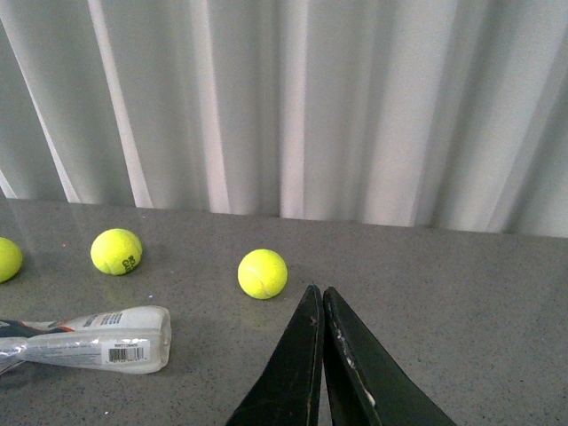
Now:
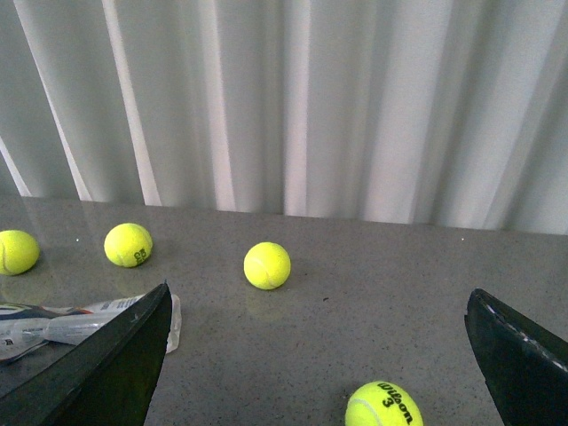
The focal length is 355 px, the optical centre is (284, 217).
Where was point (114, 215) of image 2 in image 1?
[104, 218]
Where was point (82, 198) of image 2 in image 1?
[70, 200]
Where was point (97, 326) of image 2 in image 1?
[78, 345]
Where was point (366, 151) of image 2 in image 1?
[366, 151]
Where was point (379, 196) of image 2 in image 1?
[379, 198]
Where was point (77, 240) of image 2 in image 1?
[64, 245]
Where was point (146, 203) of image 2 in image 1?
[137, 205]
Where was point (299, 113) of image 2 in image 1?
[296, 112]
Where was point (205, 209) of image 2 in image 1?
[198, 212]
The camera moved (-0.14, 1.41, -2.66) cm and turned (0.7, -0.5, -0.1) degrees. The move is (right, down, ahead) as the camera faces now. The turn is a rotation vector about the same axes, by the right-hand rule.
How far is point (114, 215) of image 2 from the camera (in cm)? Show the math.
Same point in image 1: (104, 218)
Lens distortion: small
Corrected for the turn = (104, 218) rotated by (-0.7, 0.5, 0.1) degrees = (108, 222)
Shift in y = 222 - 215 = 7 px, too small to triangulate
Depth by eye ~ 70.3 cm
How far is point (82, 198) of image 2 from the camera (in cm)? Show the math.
Same point in image 1: (70, 200)
Lens distortion: small
Corrected for the turn = (70, 200) rotated by (-0.7, 0.5, 0.1) degrees = (74, 204)
Shift in x = 74 - 82 = -8 px, too small to triangulate
Depth by eye ~ 75.9 cm
